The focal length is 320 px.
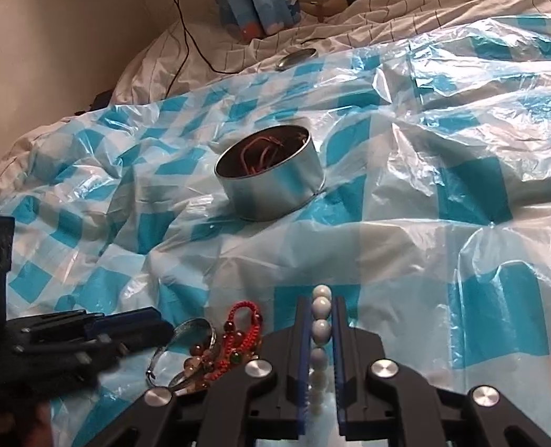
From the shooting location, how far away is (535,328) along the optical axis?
11.5 centimetres

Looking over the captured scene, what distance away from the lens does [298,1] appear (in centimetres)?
83.7

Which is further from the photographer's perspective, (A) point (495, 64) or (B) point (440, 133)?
(A) point (495, 64)

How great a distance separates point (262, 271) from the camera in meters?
0.221

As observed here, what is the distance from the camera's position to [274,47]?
80.4cm

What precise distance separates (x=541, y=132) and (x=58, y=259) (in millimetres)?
602

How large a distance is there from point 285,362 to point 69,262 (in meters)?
0.448

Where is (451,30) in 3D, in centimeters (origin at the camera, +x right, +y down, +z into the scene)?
(30.2, -35.3, 44.1)

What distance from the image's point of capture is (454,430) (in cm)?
5.4

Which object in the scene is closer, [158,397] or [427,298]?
[158,397]

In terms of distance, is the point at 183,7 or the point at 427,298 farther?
the point at 183,7

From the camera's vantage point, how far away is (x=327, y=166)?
320mm

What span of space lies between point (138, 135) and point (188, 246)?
0.474 metres

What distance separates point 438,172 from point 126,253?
341mm

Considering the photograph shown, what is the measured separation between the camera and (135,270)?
310 mm

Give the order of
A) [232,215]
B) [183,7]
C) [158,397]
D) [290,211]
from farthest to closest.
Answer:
[183,7] > [232,215] > [290,211] > [158,397]

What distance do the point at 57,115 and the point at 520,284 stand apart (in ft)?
3.583

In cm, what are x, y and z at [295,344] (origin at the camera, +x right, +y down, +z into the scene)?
(0.5, 3.5, 8.8)

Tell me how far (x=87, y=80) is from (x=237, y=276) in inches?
39.98

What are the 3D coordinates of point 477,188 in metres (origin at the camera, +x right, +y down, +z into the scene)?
(0.148, -0.027, 0.205)

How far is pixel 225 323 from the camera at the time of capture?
0.691 ft

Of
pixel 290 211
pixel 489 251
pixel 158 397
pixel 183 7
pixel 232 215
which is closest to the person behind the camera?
pixel 158 397

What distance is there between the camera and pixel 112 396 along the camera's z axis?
0.182 metres
